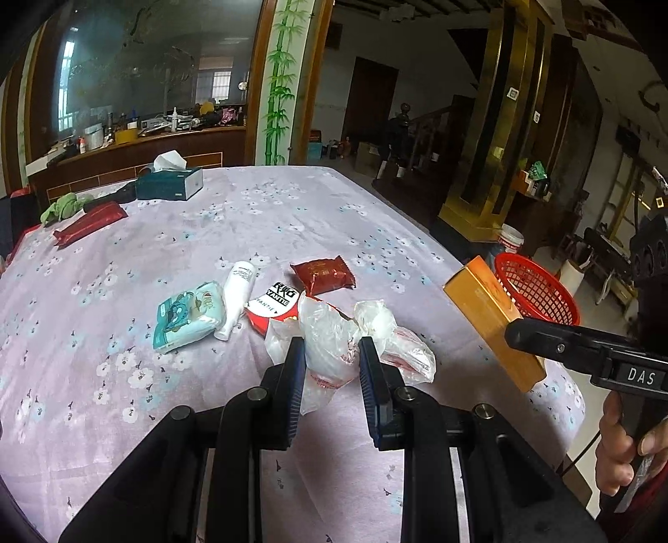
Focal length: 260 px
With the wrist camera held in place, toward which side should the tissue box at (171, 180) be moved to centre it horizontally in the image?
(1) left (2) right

2

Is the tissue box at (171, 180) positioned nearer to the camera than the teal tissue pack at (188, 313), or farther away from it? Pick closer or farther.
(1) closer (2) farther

2

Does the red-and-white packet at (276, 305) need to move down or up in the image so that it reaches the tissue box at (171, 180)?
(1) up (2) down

1

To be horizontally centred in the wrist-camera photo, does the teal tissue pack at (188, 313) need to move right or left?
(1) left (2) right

2

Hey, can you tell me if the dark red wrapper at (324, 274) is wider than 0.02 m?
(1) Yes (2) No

1

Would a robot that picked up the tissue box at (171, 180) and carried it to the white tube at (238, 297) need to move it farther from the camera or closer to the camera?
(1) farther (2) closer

2

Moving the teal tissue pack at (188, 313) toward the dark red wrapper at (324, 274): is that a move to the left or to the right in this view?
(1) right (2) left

1

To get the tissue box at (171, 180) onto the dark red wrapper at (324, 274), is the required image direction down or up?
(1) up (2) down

2

